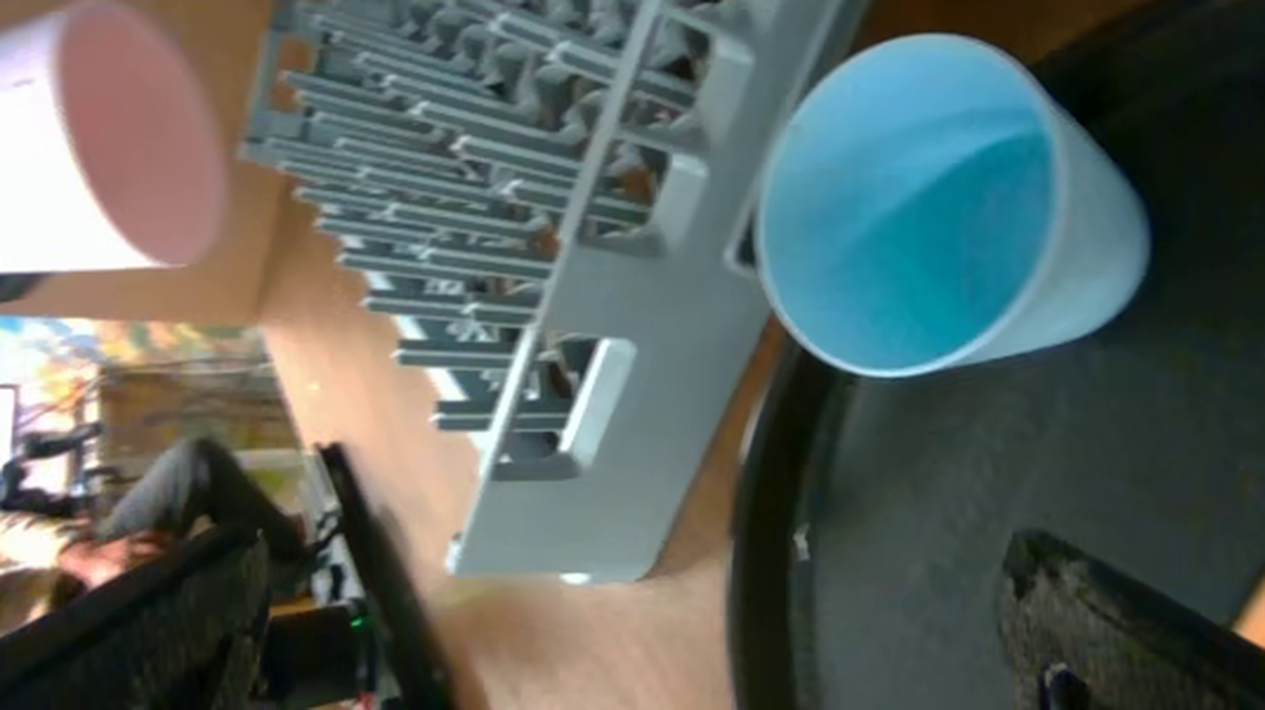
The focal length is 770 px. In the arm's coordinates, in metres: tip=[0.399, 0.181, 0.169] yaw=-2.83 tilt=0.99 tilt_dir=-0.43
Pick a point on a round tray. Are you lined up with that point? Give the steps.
Round tray: at (1145, 439)
Going straight down, the gripper lands at: (1110, 483)
Offset right in the image ≈ 0.010 m
Offset up in the image ≈ 0.011 m
Image right, in the arm's axes = (cos(yaw), sin(yaw)) = (cos(-2.83), sin(-2.83)) = (-0.952, -0.307)
Image up, in the arm's axes = (-sin(yaw), cos(yaw)) = (0.307, -0.952)
Move = offset right × image right + offset up × image up = 0.010 × (-0.952, -0.307) + 0.011 × (0.307, -0.952) = (-0.006, -0.014) m
Target = tip + move = (0.399, 0.181) + (-0.006, -0.014) = (0.393, 0.167) m
Distance to move = √((-0.006)² + (-0.014)²) = 0.015 m
Lined up (within 0.02 m)? 0.015 < 0.02, so yes
